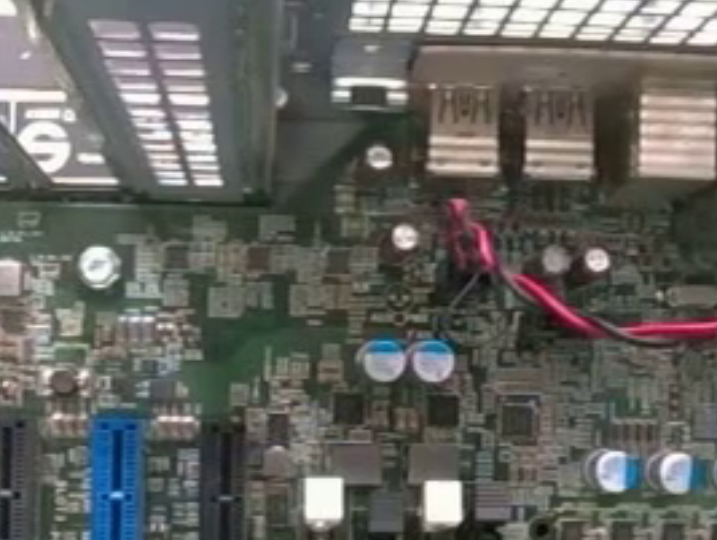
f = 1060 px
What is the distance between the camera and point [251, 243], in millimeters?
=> 212 mm
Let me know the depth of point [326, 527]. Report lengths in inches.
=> 7.8 in
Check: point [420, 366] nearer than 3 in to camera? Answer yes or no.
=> no
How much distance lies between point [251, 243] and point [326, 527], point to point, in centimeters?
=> 5.8 cm
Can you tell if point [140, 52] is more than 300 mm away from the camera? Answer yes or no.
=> no
